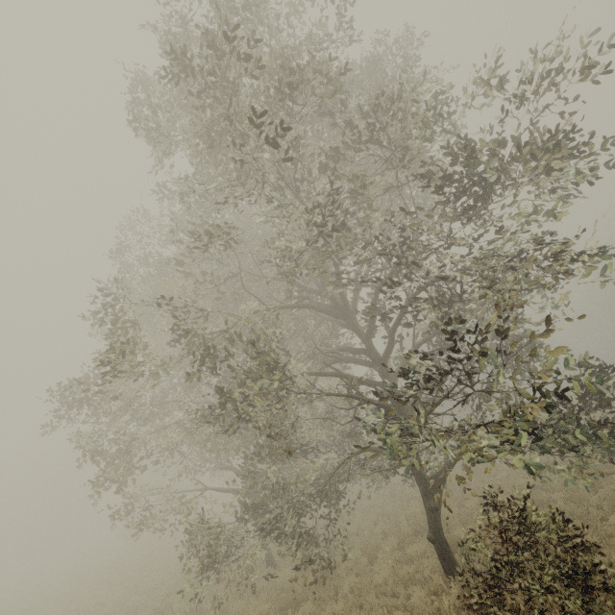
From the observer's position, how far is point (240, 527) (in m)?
10.4

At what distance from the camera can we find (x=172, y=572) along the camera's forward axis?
17141 millimetres

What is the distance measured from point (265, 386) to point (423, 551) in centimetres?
902

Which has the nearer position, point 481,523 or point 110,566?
point 481,523

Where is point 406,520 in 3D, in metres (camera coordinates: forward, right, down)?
(13.85, 4.48, 9.59)

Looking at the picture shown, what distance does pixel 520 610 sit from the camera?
580 cm

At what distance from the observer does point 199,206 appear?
10891 millimetres

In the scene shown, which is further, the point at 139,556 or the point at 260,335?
the point at 139,556

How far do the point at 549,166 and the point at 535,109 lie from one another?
1242 mm

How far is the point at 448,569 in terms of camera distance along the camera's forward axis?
7.71m

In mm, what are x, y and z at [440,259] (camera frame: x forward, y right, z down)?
(5844, 2529, -904)

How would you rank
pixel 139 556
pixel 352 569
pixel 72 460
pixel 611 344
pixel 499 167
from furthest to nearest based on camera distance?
pixel 72 460, pixel 611 344, pixel 139 556, pixel 352 569, pixel 499 167

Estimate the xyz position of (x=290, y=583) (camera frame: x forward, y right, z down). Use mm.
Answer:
(11289, -617, 10143)

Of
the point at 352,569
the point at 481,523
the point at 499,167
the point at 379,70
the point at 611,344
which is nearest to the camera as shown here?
the point at 499,167

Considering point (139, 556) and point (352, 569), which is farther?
point (139, 556)

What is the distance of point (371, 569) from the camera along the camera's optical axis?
10.5 metres

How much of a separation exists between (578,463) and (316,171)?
11953 millimetres

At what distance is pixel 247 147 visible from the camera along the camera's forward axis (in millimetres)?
8742

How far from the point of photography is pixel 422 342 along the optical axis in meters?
10.4

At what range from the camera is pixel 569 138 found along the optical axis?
17.4 feet
